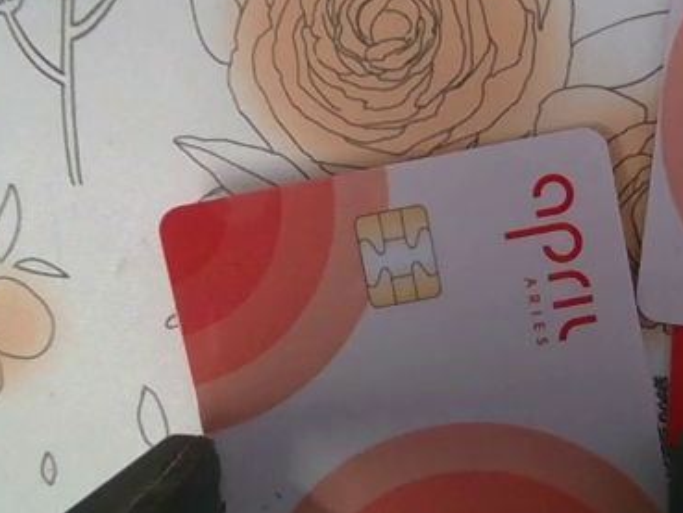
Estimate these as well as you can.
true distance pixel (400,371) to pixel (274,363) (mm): 15
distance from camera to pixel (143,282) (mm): 109
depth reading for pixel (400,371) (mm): 97
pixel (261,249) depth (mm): 97
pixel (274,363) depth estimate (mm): 99
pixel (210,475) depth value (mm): 96
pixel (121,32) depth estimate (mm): 103
